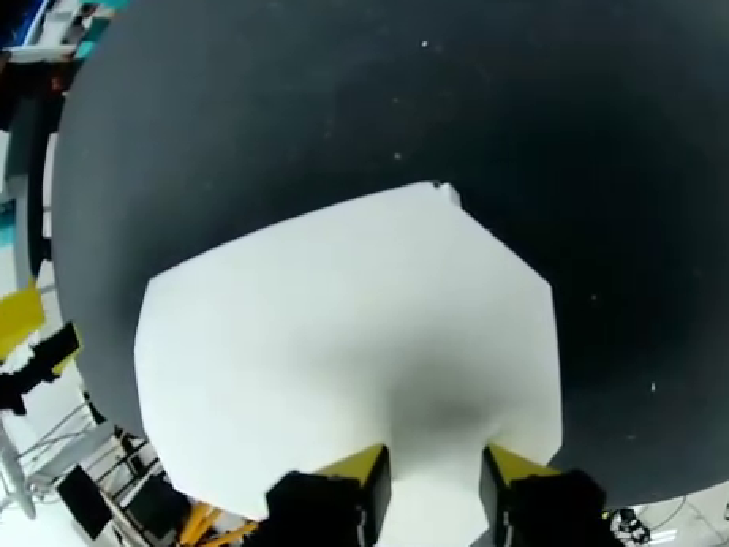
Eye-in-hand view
(1) Let me know whether the white panel located at (347, 343) is farther from the camera than 6 cm.
[1] No [2] Yes
Solution: [2] Yes
(2) How far does the surface at (237, 272) lie from the point of view of this shot?
[1] 23 cm [2] 15 cm [3] 10 cm [4] 35 cm
Solution: [2] 15 cm
(3) The surface at (590, 231) closer than the surface at (201, 441)?
[1] No [2] Yes
Solution: [2] Yes
(4) How far away does the surface at (294, 309) sit from the point where this was shot?
[1] 14 cm [2] 6 cm [3] 9 cm
Solution: [1] 14 cm
(5) please estimate depth for the surface at (611, 429)
[1] 6 cm [2] 28 cm [3] 13 cm
Solution: [3] 13 cm
(6) Depth estimate for the surface at (184, 449), please.
[1] 12 cm [2] 17 cm
Solution: [2] 17 cm
